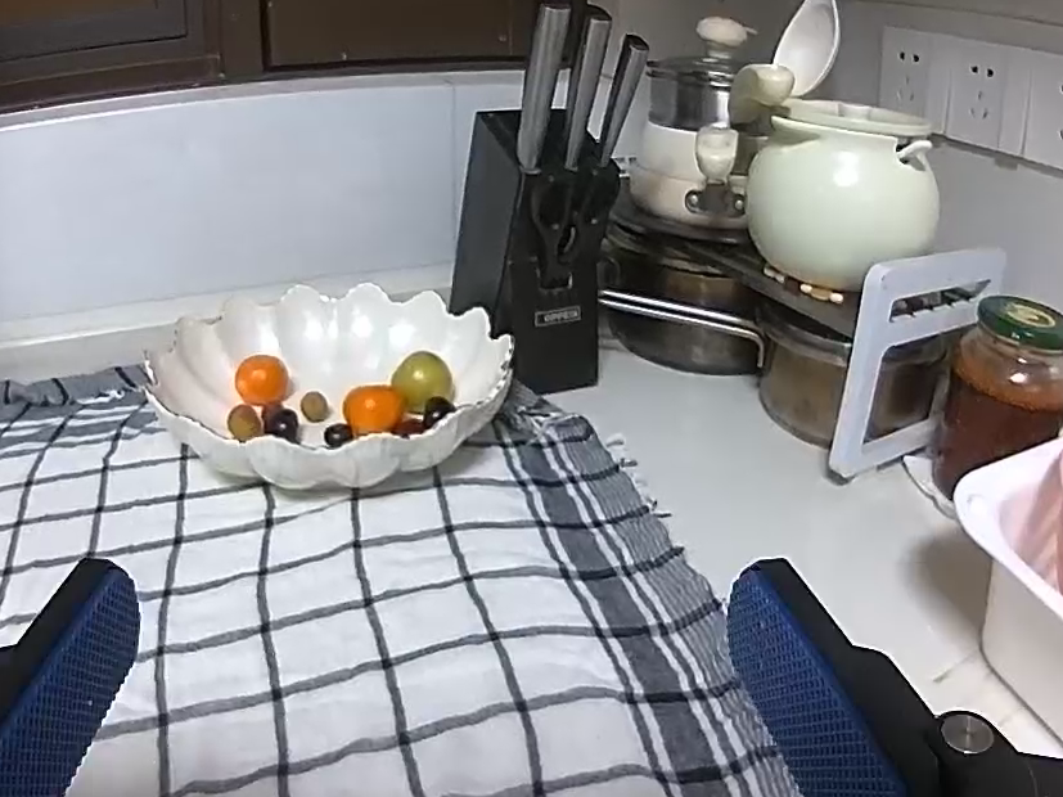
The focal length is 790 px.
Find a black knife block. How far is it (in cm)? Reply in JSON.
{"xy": [532, 232], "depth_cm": 61.9}
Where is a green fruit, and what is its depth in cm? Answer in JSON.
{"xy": [424, 376], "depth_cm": 61.5}
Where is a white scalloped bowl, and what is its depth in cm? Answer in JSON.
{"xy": [346, 341], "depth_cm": 71.0}
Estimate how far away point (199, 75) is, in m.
0.777
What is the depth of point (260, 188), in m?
0.725
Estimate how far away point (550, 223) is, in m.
0.606
